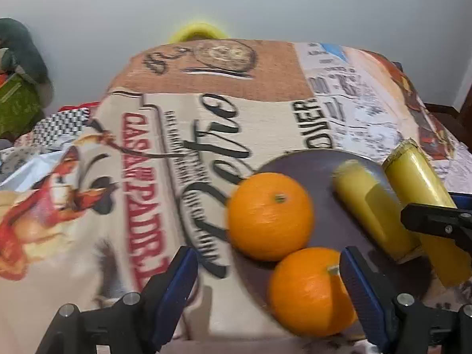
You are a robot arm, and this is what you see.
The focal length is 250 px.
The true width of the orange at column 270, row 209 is 6.1 centimetres.
